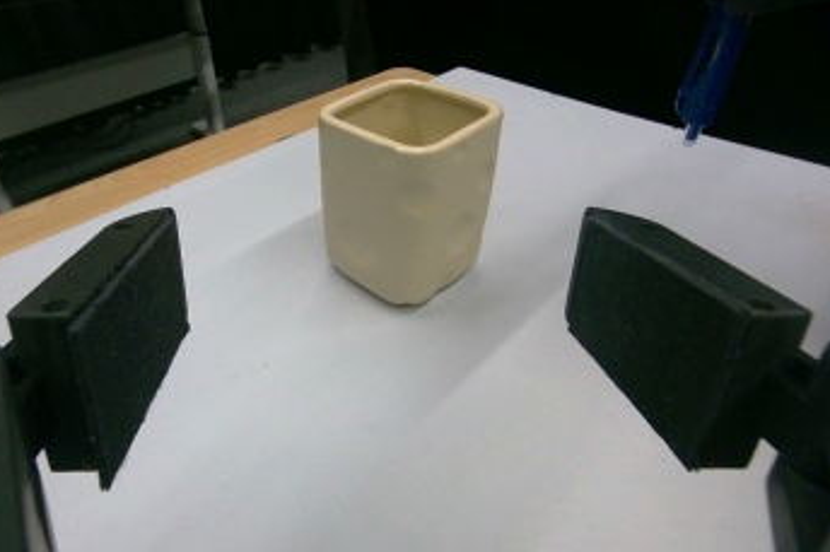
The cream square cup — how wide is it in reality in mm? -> The true width of the cream square cup is 96 mm.
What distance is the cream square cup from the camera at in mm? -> The estimated depth of the cream square cup from the camera is 253 mm.
